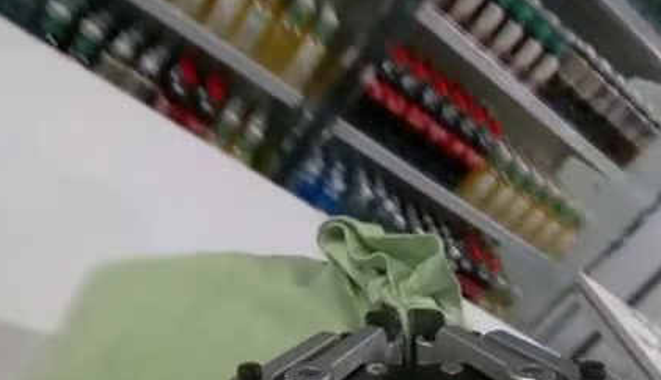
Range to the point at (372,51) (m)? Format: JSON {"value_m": 1.20}
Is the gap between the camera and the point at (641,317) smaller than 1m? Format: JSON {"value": false}
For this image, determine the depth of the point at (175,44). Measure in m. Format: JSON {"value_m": 1.43}
